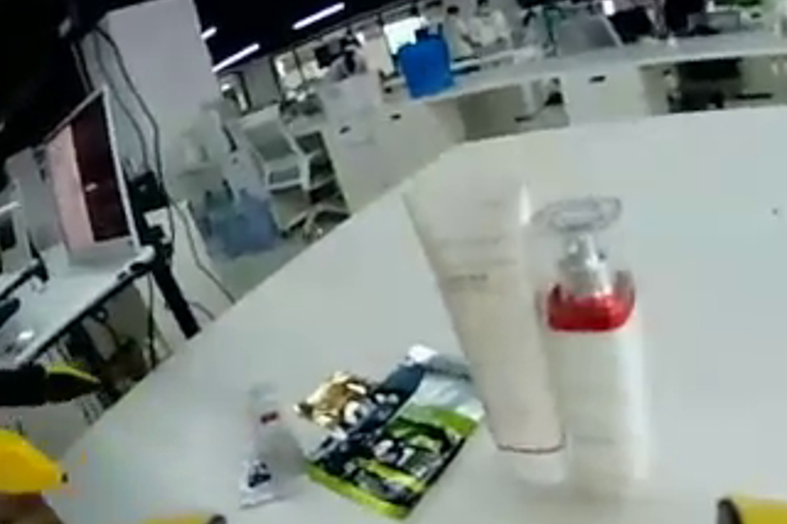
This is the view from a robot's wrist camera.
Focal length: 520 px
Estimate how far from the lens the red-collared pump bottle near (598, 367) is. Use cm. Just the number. 22.5
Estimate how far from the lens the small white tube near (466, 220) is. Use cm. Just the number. 22.7
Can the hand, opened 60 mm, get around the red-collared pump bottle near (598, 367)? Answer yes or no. Yes
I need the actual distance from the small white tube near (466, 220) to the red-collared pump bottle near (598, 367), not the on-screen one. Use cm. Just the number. 8.9
